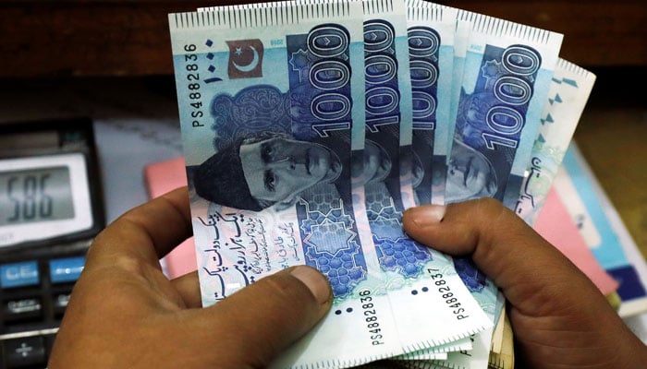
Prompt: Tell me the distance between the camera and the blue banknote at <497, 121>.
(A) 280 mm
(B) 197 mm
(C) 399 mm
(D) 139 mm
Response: (C) 399 mm

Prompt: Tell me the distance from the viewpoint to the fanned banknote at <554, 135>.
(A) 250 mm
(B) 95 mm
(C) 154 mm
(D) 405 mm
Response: (D) 405 mm

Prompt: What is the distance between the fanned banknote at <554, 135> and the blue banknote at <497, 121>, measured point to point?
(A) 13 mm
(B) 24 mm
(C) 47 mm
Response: (B) 24 mm

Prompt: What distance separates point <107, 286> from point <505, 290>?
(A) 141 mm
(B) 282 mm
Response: (A) 141 mm

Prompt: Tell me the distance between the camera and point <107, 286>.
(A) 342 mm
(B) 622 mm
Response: (A) 342 mm

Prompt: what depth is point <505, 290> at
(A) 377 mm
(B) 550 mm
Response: (A) 377 mm

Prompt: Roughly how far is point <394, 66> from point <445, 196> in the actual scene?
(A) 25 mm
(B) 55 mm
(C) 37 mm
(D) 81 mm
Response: (B) 55 mm

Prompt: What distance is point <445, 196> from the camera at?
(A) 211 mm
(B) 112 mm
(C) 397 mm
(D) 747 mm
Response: (C) 397 mm

